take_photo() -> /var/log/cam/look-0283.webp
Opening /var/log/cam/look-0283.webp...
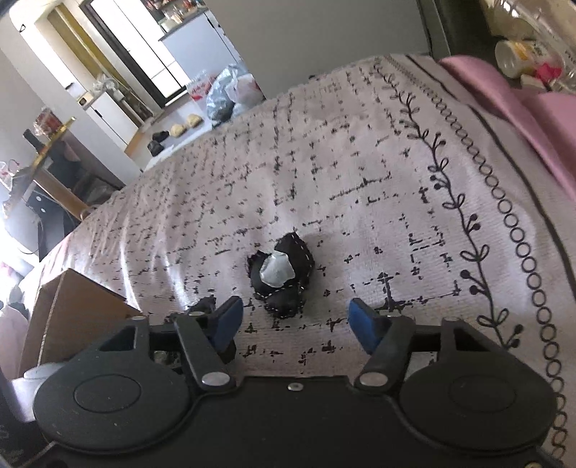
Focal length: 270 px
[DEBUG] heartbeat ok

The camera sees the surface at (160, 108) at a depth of 268.7 cm.
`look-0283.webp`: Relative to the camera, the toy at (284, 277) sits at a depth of 18.8 cm.
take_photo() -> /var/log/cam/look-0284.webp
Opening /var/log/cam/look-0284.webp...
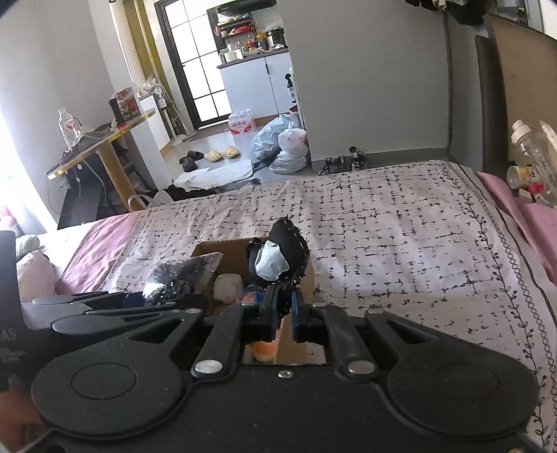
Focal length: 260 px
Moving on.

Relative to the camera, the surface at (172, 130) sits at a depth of 285.9 cm.
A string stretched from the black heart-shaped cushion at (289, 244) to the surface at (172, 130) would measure 330.4 cm.
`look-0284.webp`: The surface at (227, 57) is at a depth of 215.6 cm.
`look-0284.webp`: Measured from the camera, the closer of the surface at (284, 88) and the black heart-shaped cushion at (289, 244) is the black heart-shaped cushion at (289, 244).
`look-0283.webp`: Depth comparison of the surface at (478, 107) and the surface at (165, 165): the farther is the surface at (165, 165).
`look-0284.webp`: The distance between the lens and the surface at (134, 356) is 5.3 cm.
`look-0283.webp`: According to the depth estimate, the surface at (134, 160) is 204.4 cm from the camera.
